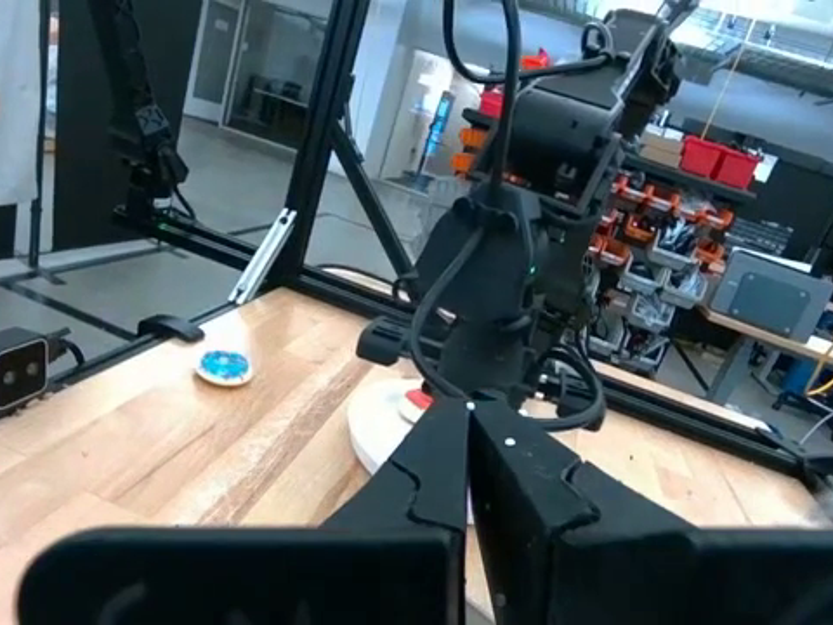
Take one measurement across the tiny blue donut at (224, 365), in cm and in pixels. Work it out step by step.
True size ≈ 4.0 cm
Edge pixels: (202, 365), (249, 365)
Apparent size = 249 - 202 = 47 px
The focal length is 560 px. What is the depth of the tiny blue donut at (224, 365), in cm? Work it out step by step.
Distance = focal length × true size / apparent size = 560 × 4.0 / 47 = 47.7 cm
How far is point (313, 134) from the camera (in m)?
0.715
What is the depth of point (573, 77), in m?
0.350
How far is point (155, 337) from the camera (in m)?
0.546
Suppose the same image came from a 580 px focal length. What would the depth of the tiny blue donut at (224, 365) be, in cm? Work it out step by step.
Distance = focal length × true size / apparent size = 580 × 4.0 / 47 = 49.4 cm
